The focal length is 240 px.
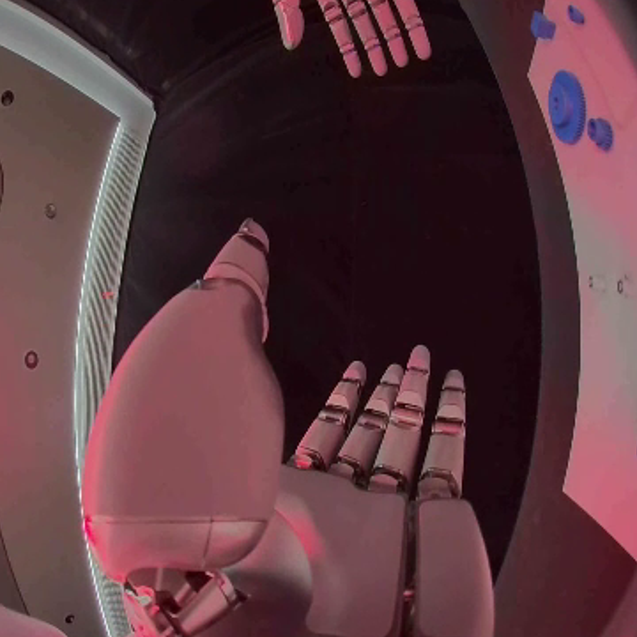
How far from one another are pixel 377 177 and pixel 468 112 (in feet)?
1.087

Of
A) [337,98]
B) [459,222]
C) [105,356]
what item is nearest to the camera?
[459,222]

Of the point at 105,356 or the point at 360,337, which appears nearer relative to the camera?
the point at 360,337

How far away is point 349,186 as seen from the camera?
0.624 m

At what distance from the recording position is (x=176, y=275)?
31.94 inches

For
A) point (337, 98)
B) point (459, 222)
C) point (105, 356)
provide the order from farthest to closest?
point (105, 356)
point (337, 98)
point (459, 222)

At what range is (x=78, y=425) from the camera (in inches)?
29.44

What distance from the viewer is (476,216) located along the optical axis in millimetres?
509

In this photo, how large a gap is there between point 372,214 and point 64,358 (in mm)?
1368

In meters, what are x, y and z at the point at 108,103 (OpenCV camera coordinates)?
(-1.102, -0.988, 0.793)

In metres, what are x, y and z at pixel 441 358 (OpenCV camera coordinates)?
(0.277, 0.068, 0.508)

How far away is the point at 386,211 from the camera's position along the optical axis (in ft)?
1.914

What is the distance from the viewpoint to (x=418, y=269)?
1.787ft

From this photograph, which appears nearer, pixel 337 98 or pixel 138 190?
pixel 337 98

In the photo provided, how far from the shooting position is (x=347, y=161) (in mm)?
634

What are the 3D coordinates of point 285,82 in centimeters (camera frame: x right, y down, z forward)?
(-9.4, -70.6, 73.6)

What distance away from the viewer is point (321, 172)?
65.7 cm

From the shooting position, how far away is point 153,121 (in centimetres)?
103.6

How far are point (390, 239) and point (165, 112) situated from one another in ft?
4.441

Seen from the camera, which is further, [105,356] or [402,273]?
[105,356]

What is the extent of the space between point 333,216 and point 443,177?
0.302 metres

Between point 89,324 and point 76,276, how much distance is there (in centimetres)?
20.3

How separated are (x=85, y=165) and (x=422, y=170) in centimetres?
147.3
